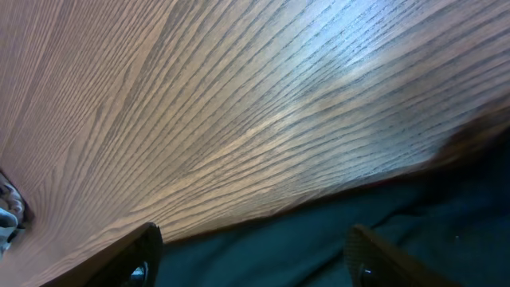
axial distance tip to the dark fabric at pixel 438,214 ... 2.6 in
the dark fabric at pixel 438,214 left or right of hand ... right
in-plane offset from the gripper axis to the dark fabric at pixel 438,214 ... right: 4.9 in, down: 1.8 in
